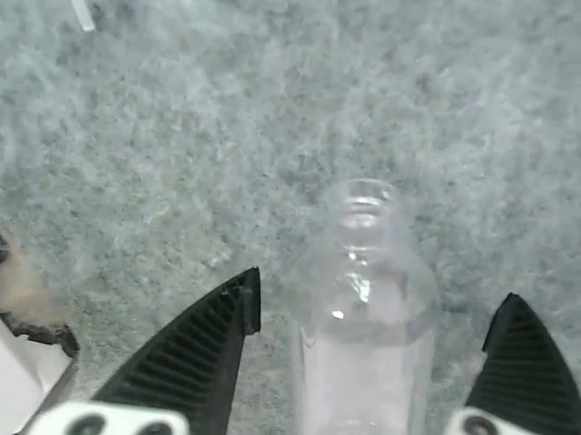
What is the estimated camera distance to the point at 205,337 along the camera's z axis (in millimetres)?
102

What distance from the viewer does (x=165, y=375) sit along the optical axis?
8.9cm

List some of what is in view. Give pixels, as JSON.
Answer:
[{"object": "clear bottle", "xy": [363, 300]}]

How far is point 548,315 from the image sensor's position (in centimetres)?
15.1
